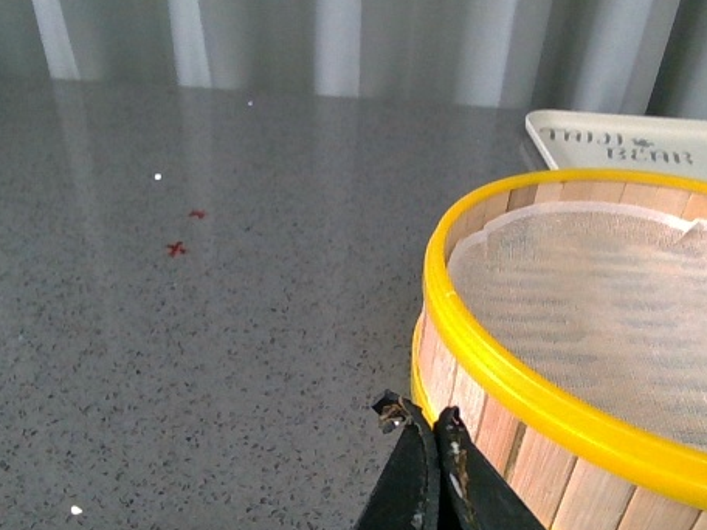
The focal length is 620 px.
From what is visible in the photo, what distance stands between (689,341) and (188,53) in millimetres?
566

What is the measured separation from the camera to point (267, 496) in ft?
0.722

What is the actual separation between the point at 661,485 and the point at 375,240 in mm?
254

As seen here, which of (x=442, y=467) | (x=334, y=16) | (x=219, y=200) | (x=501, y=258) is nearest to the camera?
(x=442, y=467)

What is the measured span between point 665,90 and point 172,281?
57.9cm

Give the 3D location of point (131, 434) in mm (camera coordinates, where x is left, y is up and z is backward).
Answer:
(89, -68, -244)

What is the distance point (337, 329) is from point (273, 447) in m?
0.084

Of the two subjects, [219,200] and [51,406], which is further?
[219,200]

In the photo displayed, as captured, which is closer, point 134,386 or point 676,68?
point 134,386

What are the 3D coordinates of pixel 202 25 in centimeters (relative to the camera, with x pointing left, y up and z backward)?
(14.9, 23.6, -63.0)

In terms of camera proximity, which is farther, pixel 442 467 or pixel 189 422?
pixel 189 422

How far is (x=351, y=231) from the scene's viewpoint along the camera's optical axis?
0.404 meters

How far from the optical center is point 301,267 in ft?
1.188

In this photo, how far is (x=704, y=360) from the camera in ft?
0.839

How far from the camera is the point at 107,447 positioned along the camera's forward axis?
23.8 cm

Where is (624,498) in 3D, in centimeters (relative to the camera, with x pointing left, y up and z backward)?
(-7.8, -6.7, -17.2)

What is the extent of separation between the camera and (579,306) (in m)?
0.288

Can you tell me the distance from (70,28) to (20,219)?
318mm

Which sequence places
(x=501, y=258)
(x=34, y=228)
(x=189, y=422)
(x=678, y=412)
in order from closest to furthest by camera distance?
(x=678, y=412) → (x=189, y=422) → (x=501, y=258) → (x=34, y=228)

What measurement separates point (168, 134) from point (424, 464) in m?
0.531

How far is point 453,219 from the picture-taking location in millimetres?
276

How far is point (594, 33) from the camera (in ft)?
2.077

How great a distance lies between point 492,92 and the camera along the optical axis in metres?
0.655
